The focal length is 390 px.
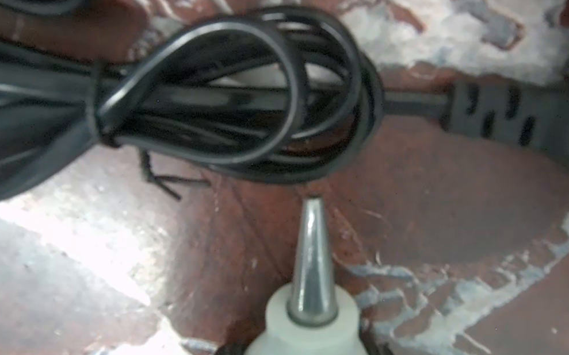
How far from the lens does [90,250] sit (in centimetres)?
9.1

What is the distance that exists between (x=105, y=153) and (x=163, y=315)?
3.9 cm

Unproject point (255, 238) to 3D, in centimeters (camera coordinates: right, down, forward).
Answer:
(-0.7, 1.3, 9.1)

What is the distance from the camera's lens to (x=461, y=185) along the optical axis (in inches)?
3.49

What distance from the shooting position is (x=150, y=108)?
67 mm

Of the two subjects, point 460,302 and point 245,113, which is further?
point 460,302

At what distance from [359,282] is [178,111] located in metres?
0.058

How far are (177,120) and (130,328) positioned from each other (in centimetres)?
5.4

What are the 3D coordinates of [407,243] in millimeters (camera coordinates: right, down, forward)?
(30, 15, 93)

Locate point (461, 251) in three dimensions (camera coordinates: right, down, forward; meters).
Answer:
(0.043, 0.017, 0.094)

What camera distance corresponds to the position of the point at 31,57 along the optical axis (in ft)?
0.226

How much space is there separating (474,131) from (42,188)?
0.092 meters

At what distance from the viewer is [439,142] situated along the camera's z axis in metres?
0.085

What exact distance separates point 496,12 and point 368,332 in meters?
0.076

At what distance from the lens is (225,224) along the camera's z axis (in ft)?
0.295

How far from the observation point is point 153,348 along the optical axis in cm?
10.0

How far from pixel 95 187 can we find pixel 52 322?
0.034 m

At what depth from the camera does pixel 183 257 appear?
92 millimetres

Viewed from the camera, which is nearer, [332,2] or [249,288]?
[332,2]

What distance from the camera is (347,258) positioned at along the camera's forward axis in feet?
0.308

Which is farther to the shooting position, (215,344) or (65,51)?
(215,344)
